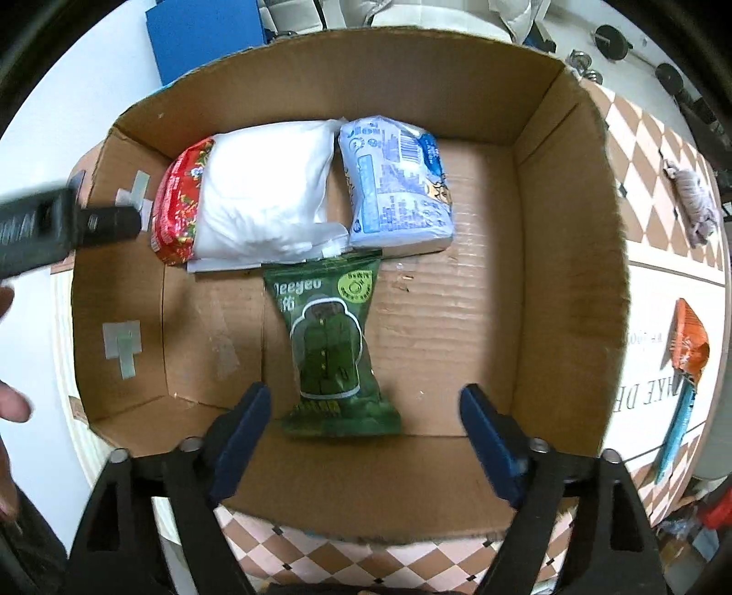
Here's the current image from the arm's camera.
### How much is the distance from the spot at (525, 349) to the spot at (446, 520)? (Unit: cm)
It comes to 12.8 centimetres.

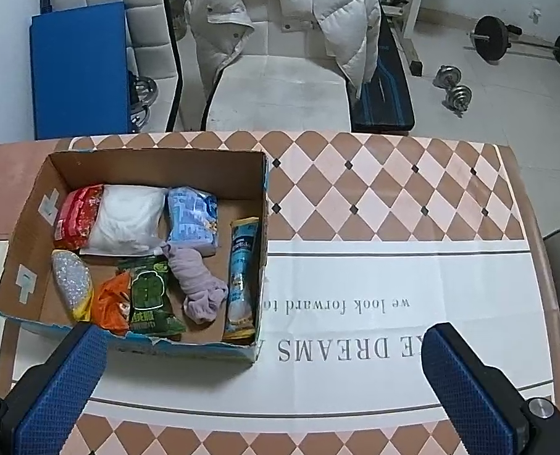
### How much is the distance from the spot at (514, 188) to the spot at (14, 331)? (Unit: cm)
It comes to 87.8 centimetres.

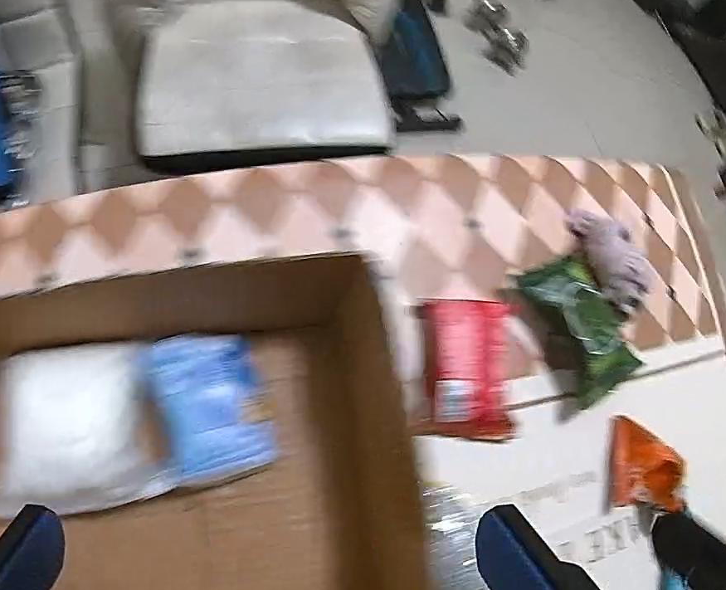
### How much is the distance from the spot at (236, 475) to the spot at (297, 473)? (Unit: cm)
It comes to 4.9 centimetres.

